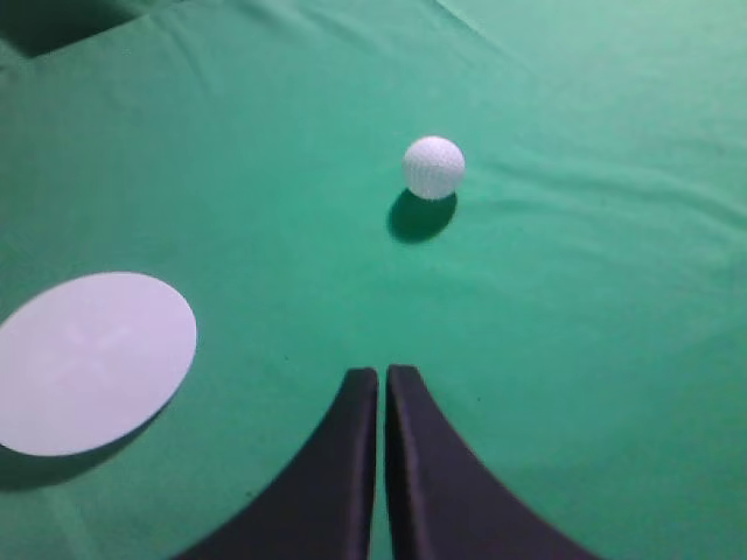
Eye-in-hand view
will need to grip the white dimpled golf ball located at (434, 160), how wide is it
3.6 cm
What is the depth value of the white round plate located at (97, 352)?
32.6 cm
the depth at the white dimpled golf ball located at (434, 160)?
34.4 cm
